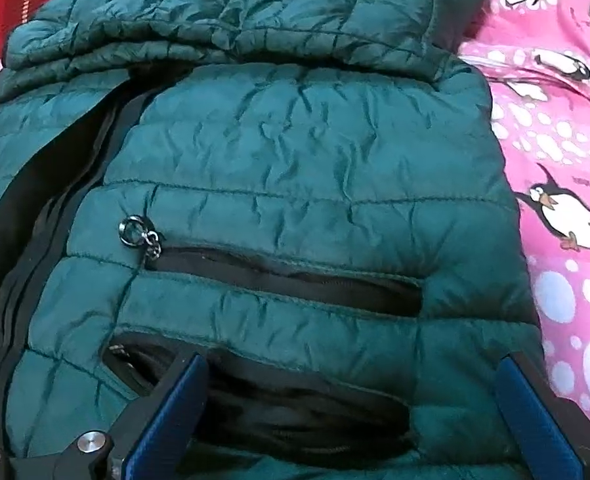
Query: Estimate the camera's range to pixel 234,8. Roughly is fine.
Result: Depth: 10in.
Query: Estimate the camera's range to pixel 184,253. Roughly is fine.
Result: Depth: 6in.
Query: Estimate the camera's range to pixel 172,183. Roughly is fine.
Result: Depth: 7in.
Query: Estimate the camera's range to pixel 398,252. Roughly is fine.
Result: Depth: 6in.
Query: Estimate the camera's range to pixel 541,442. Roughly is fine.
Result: Depth: 3in.
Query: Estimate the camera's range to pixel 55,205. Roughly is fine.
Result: Depth: 8in.
